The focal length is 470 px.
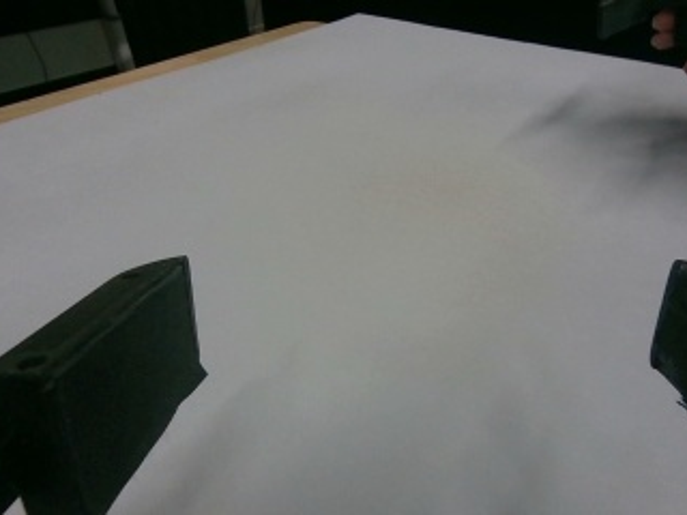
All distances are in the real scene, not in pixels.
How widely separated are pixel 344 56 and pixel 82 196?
326mm

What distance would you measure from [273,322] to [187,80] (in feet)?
1.118

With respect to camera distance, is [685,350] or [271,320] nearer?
[685,350]

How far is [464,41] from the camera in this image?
55.5 centimetres

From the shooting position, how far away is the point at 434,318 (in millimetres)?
212

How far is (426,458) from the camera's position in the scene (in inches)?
6.39

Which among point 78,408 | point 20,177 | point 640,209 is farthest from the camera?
point 20,177

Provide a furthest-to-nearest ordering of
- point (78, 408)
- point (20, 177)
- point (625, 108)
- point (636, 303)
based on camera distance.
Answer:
point (625, 108)
point (20, 177)
point (636, 303)
point (78, 408)

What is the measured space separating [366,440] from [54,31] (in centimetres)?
179.2

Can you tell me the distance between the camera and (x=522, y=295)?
22.3 centimetres

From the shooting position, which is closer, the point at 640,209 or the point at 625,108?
the point at 640,209

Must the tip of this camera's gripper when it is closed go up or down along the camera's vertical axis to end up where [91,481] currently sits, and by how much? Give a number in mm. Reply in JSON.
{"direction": "down", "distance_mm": 23}

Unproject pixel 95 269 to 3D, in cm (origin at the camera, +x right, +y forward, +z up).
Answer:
(-12.6, 24.7, -0.6)

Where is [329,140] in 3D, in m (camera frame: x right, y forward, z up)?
(-0.010, 0.355, 0.089)

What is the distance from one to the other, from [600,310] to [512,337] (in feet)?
0.163

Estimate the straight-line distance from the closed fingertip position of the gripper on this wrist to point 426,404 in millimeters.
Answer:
84

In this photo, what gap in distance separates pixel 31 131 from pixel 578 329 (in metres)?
0.407

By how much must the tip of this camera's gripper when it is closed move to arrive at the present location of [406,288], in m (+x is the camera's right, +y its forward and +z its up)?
(0.013, 0.116, -0.008)

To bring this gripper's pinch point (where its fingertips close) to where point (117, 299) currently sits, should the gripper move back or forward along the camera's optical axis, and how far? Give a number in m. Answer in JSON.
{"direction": "back", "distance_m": 0.036}

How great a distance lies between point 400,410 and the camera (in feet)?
0.580

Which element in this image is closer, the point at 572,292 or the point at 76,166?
the point at 572,292

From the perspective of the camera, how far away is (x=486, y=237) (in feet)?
0.847

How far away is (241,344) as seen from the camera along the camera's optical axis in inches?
8.05

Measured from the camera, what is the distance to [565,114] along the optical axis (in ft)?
1.266

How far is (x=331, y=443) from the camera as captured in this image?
168mm

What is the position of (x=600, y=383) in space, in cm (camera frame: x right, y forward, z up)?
(10.5, 18.2, -5.1)

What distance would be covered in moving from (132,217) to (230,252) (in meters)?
0.072
